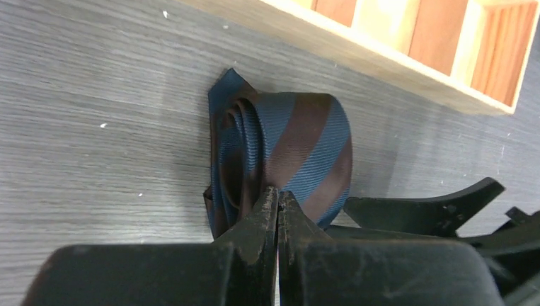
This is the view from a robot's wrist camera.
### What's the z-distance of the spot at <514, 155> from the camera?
Approximately 0.402 m

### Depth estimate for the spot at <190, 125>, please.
Approximately 0.195 m

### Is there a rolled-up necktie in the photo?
Yes, there is a rolled-up necktie in the photo.

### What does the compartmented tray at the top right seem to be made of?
It seems to be made of light-coloured wood.

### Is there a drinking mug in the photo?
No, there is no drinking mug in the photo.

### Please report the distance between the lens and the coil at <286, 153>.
Approximately 0.155 m

